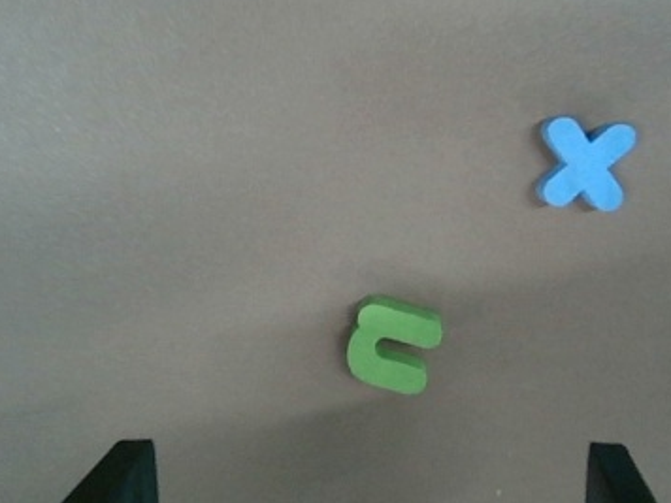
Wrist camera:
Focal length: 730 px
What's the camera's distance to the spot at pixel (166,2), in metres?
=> 0.193 metres.
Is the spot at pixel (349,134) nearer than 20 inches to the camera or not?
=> Yes.
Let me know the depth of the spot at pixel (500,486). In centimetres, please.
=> 22.2 centimetres.
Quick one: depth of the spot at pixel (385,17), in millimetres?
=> 191 millimetres.
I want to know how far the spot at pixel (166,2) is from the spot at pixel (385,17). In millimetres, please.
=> 57 millimetres.
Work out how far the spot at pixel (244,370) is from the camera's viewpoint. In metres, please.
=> 0.217 metres.
